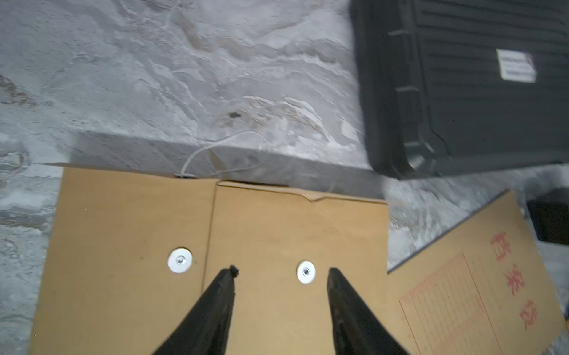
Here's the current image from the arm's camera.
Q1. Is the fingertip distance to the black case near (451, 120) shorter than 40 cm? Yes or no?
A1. Yes.

